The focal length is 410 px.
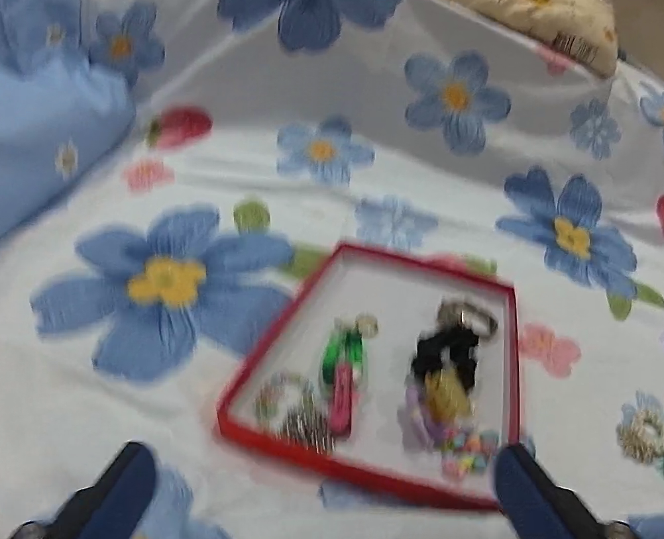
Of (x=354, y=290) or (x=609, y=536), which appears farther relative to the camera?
(x=354, y=290)

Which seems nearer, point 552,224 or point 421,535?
point 421,535

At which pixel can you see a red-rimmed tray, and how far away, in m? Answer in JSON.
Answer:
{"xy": [511, 358], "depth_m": 0.345}

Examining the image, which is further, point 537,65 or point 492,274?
point 537,65

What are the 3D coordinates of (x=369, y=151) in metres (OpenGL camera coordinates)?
(0.057, 0.182, -0.612)

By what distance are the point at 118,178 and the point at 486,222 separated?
54.3 cm

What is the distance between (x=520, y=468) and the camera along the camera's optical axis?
0.088m

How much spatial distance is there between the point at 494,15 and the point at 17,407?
2.620 ft

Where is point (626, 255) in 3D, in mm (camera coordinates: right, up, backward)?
(516, 44, -584)

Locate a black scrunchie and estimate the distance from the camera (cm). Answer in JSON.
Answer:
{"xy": [436, 349], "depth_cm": 34.3}

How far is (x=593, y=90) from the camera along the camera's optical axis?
56.6cm

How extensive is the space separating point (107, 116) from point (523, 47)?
66.4 cm

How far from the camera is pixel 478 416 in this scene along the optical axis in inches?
11.97

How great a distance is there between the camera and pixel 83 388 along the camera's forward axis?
0.265 meters

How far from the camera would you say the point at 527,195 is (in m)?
0.623

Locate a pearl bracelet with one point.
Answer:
(645, 428)

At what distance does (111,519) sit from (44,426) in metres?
0.230

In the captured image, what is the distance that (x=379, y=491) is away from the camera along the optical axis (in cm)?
23.5

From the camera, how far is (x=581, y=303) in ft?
1.500

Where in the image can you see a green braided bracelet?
[340,351]

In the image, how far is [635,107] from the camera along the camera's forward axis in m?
0.563
